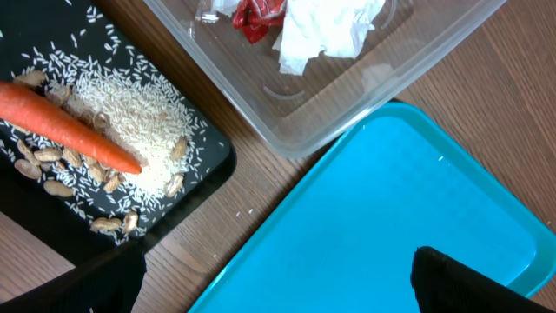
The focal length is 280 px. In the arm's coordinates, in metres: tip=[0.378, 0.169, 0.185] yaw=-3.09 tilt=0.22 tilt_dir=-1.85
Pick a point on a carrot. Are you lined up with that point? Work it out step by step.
Carrot: at (28, 109)
Spot straight below the gripper: (264, 145)
Gap right in the picture ≈ -0.191 m
Gap up in the picture ≈ 0.037 m
Picture right, in the arm's axes = (cos(yaw), sin(yaw)) = (cos(-3.09), sin(-3.09)) = (-0.999, -0.052)
Picture up, in the arm's axes = (-sin(yaw), cos(yaw)) = (0.052, -0.999)
Move = gap right * picture right + gap up * picture up = -0.191 * (-0.999, -0.052) + 0.037 * (0.052, -0.999) = (0.193, -0.027) m
New position = tip + move = (0.378, 0.169) + (0.193, -0.027) = (0.571, 0.142) m
Length of the move = sqrt(0.193^2 + (-0.027)^2) = 0.195 m
Lined up (within 0.02 m)? 0.195 >= 0.02, so no
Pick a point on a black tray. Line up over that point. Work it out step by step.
Black tray: at (39, 22)
Spot straight below the gripper: (264, 145)
Gap right in the picture ≈ -0.190 m
Gap up in the picture ≈ 0.108 m
Picture right, in the arm's axes = (cos(yaw), sin(yaw)) = (cos(-3.09), sin(-3.09)) = (-0.999, -0.052)
Picture up, in the arm's axes = (-sin(yaw), cos(yaw)) = (0.052, -0.999)
Move = gap right * picture right + gap up * picture up = -0.190 * (-0.999, -0.052) + 0.108 * (0.052, -0.999) = (0.195, -0.098) m
New position = tip + move = (0.378, 0.169) + (0.195, -0.098) = (0.573, 0.071) m
Length of the move = sqrt(0.195^2 + (-0.098)^2) = 0.218 m
Lined up before the move (within 0.02 m)? 0.218 >= 0.02, so no
